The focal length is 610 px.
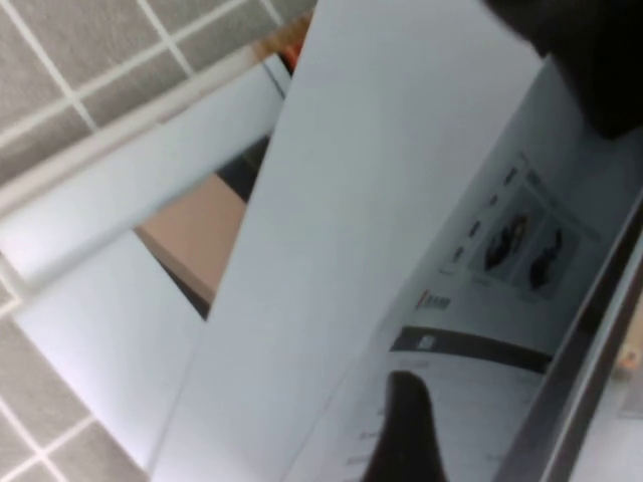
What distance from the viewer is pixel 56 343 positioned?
18.5 cm

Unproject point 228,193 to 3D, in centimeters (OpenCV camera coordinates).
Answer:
(-3.0, -2.0, 20.3)

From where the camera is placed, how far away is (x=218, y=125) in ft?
0.66

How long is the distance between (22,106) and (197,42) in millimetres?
65

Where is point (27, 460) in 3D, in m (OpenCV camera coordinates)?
(-0.102, 0.072, 0.214)

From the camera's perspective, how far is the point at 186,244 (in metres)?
0.20

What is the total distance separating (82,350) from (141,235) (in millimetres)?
39

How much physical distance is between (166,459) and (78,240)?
74mm

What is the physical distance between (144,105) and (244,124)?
0.136 feet

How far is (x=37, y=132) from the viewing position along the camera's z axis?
0.695 feet

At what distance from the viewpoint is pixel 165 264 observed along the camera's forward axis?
19.7 cm

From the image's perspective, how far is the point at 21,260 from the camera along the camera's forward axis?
0.621 ft

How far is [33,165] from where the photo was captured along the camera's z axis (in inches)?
8.29

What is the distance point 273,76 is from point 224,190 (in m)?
0.04

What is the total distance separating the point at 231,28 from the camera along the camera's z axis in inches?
9.02

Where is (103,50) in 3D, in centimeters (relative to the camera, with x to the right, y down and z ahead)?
(-7.6, -7.2, 21.7)

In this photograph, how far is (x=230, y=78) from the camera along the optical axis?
0.703ft

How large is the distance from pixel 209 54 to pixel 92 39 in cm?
4.0
